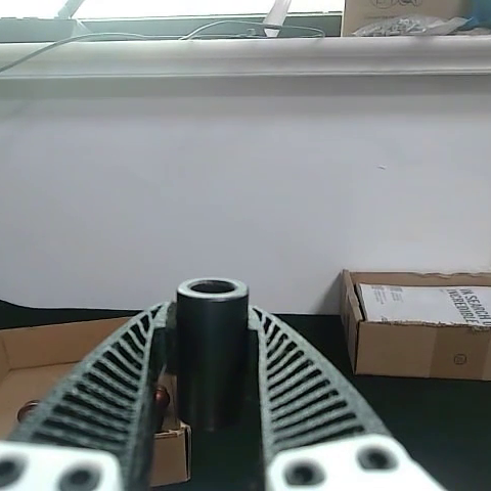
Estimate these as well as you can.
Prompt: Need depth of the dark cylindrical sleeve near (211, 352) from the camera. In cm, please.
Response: It's about 12.0 centimetres away.

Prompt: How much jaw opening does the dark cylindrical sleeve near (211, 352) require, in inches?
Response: About 0.7 inches.

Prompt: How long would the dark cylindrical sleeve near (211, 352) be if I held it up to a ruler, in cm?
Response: Maybe 4.1 centimetres.

